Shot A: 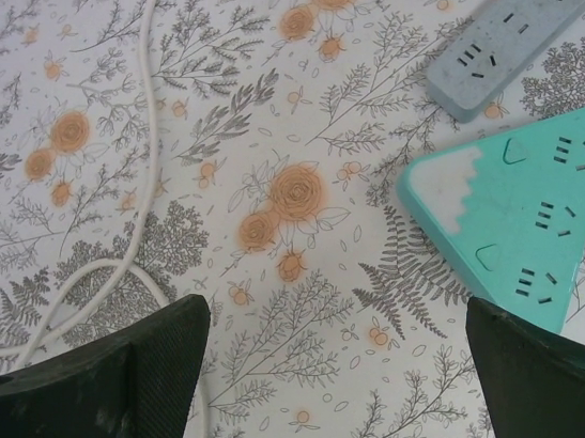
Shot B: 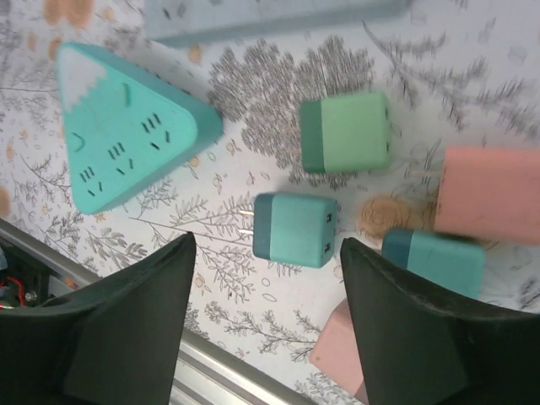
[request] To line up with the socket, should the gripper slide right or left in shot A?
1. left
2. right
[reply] 2
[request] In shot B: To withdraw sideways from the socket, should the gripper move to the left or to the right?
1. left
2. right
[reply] 2
